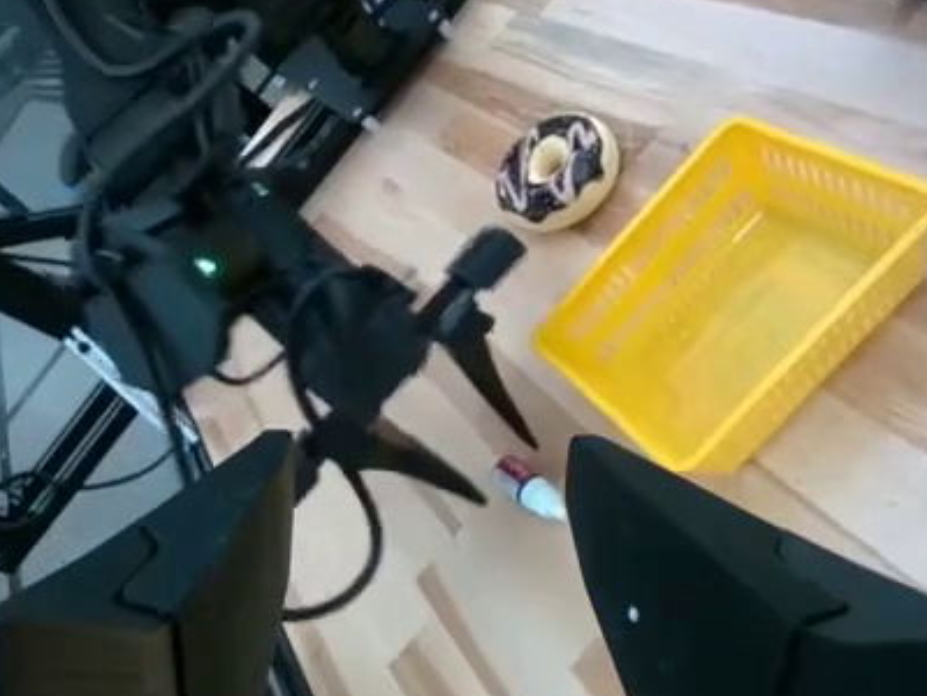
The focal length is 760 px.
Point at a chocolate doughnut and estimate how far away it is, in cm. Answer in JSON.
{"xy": [559, 168], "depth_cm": 48.0}
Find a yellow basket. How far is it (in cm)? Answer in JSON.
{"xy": [765, 261], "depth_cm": 38.7}
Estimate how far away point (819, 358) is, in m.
0.322
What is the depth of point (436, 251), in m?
0.566
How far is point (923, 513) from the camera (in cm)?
29.9
